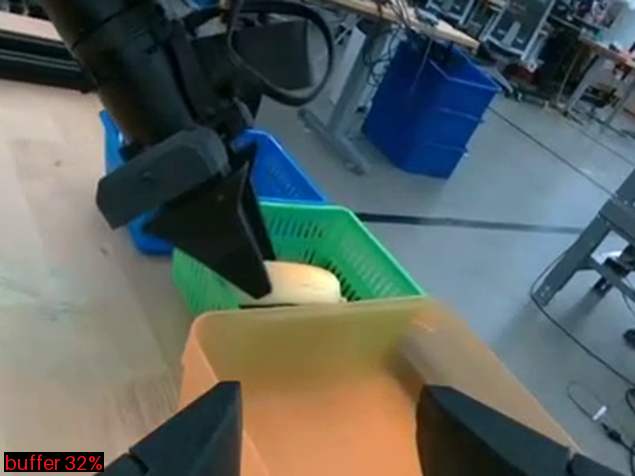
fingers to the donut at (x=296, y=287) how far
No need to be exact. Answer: 22 cm
